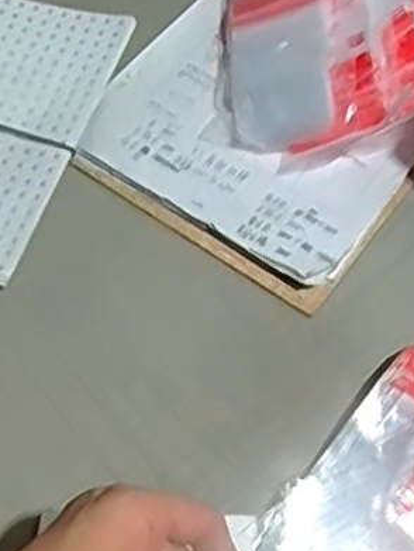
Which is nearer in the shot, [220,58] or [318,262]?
[318,262]

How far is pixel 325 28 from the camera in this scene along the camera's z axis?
1.903 ft

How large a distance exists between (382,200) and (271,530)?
23.2 centimetres

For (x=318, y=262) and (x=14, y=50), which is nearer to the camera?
(x=318, y=262)

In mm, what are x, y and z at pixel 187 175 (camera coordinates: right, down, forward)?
(-13, -69, 576)

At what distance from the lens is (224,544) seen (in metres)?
0.385

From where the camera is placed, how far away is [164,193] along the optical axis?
57.1cm

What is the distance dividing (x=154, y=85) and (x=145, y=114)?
26 mm

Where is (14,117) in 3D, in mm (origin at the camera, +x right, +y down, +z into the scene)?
(-137, -112, 612)

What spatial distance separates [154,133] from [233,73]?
0.235ft

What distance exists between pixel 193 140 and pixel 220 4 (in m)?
0.121

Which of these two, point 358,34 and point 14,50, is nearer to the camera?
point 358,34

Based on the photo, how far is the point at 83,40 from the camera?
63.3 centimetres

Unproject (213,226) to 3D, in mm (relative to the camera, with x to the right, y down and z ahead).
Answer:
(5, -32, 548)

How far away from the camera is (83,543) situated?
1.136 feet

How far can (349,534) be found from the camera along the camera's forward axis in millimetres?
448

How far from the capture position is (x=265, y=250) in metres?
0.537

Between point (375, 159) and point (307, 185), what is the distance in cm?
5.1

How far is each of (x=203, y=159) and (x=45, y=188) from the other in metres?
0.109

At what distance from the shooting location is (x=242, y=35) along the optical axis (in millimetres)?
602

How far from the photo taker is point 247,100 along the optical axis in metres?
0.585
